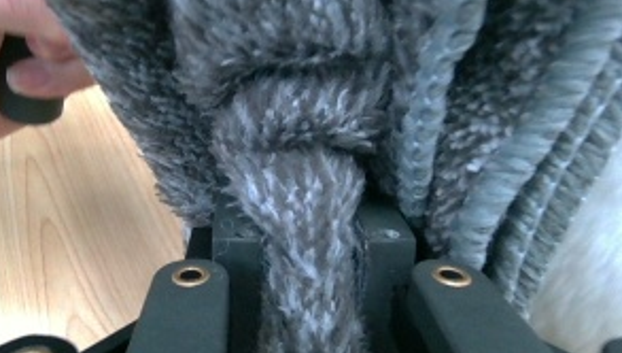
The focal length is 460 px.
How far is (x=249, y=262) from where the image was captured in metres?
0.077

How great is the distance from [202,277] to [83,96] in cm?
25.1

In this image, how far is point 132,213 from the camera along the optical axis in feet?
0.737

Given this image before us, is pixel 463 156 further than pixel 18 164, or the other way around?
pixel 18 164

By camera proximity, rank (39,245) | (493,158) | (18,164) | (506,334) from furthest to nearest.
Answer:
(18,164) → (39,245) → (493,158) → (506,334)

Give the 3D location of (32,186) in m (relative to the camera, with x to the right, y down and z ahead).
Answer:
(-0.153, 0.005, 0.237)

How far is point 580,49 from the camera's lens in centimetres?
7.6

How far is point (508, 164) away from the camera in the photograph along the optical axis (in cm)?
8.4

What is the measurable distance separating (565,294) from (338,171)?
0.510 feet

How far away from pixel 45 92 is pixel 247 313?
0.118 meters

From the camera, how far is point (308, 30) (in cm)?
7.1

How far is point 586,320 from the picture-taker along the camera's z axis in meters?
0.189

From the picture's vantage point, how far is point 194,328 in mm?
59

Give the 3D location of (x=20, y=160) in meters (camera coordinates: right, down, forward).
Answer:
(-0.168, -0.009, 0.249)

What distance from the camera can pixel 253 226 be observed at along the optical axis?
0.080 m

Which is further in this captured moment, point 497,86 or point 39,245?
point 39,245

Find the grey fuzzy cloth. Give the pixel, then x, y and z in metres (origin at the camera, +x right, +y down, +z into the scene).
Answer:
(296,135), at (-0.003, -0.007, 0.079)
